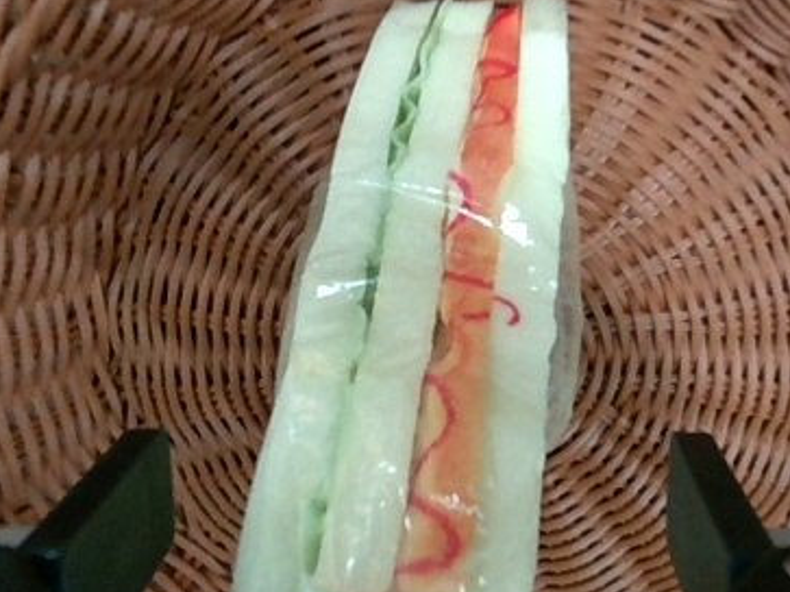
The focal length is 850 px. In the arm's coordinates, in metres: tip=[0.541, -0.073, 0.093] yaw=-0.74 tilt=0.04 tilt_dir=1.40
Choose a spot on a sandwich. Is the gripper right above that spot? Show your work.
Sandwich: at (440, 362)
Going straight down, the gripper lands at: (426, 447)
Error right in the image ~ 0.004 m
Error up in the image ~ 0.021 m
Image right, in the arm's axes = (cos(yaw), sin(yaw)) = (cos(-0.74), sin(-0.74)) = (0.738, -0.674)
Image up, in the arm's axes = (-sin(yaw), cos(yaw)) = (0.674, 0.738)
Move = error right * image right + error up * image up = 0.004 * (0.738, -0.674) + 0.021 * (0.674, 0.738) = (0.017, 0.013) m
Target = tip + move = (0.541, -0.073) + (0.017, 0.013) = (0.558, -0.060) m
Distance to move = sqrt(0.017**2 + 0.013**2) = 0.021 m
Lined up (within 0.02 m)? 0.021 >= 0.02, so no
